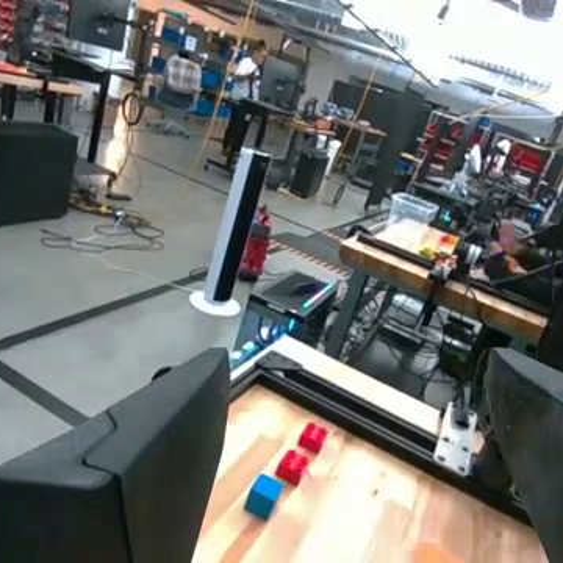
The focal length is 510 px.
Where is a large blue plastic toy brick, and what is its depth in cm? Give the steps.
Pixel: (268, 487)
Opposite edges: (254, 515), (272, 478)
Size in pixels = sqrt((272 - 254)^2 + (515 - 478)^2) = 41 px
Physical size: about 4.2 cm
Depth = focal length * physical size / size in pixels = 510 * 4.2 / 41 = 52.2 cm
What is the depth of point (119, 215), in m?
4.02
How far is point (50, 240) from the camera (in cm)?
325.2
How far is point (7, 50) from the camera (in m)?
3.32
